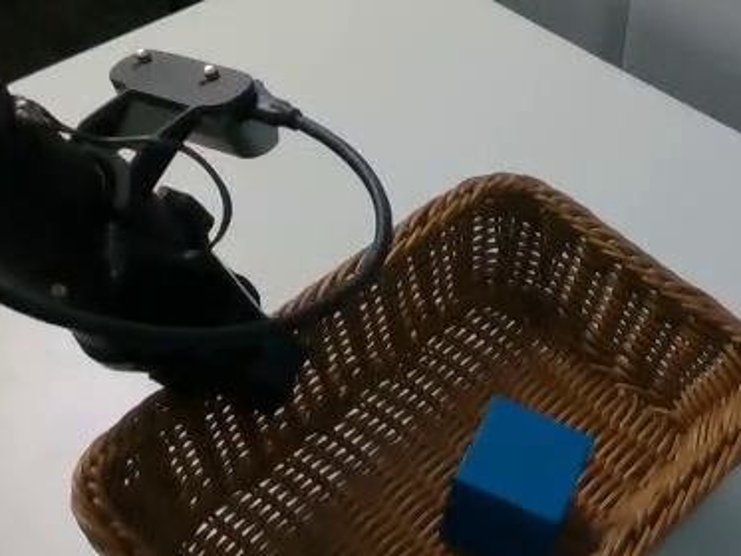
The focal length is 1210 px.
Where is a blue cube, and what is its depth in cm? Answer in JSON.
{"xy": [519, 479], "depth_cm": 52.8}
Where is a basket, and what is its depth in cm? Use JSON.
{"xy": [664, 322], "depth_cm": 61.3}
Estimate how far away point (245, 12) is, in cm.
92.2
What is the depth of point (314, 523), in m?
0.58
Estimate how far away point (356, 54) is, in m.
0.88
